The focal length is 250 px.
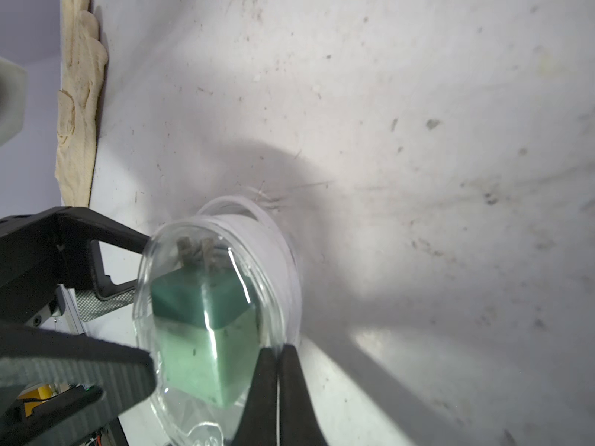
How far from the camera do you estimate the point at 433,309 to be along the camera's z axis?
3.19 inches

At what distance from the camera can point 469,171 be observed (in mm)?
72

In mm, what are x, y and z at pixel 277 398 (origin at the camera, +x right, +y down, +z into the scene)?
(-6, 47, 73)

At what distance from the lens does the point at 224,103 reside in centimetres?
12.6

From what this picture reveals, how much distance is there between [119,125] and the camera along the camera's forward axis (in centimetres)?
21.3

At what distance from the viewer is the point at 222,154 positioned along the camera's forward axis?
0.427 ft

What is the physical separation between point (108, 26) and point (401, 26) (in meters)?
0.276

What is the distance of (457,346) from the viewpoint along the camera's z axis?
0.078 m

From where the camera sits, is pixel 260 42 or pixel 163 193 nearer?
pixel 260 42

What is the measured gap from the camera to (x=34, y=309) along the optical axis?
0.396 ft

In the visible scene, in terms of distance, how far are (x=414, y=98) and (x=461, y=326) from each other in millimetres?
63

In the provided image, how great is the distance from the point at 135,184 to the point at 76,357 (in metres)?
0.163

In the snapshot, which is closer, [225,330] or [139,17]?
[225,330]

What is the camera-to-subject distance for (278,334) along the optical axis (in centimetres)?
9.3

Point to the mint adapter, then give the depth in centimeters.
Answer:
[201,347], 9.4 centimeters

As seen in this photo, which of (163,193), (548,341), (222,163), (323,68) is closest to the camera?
(548,341)

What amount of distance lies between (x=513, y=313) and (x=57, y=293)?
0.222 meters

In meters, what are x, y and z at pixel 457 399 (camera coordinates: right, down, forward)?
(0.047, 0.049, 0.080)
